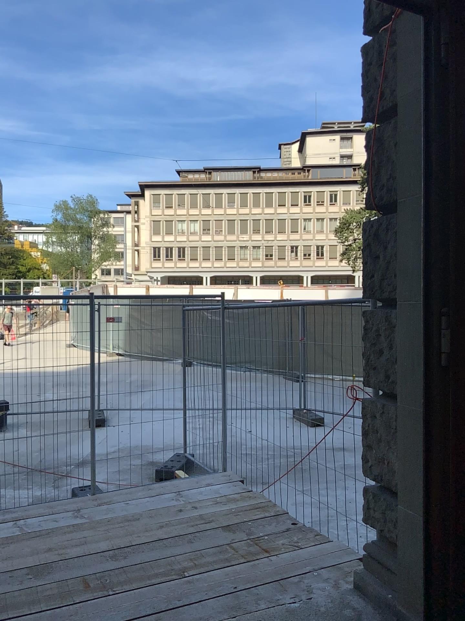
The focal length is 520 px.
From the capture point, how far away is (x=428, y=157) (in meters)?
2.10

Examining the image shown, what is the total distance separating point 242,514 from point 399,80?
3.19 m

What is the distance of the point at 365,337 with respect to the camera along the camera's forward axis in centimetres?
292

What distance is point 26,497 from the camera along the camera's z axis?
4398 mm

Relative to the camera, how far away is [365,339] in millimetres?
2922

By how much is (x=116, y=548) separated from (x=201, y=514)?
767 mm

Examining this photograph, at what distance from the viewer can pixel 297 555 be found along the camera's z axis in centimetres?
332

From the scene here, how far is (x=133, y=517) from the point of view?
3961mm

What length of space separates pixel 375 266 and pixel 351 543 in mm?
2701

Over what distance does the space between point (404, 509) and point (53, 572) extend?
2.14 metres

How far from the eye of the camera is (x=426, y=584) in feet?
7.05

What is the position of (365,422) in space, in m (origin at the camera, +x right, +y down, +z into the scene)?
(0.77, 0.68, 2.96)

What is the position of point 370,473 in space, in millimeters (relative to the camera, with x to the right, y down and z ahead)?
(781, 949, 2896)

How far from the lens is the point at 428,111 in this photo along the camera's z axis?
2127 mm

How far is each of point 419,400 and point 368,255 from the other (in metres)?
1.01

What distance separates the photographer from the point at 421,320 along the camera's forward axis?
2090mm

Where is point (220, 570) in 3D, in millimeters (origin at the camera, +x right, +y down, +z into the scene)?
(-69, 1642, 3184)
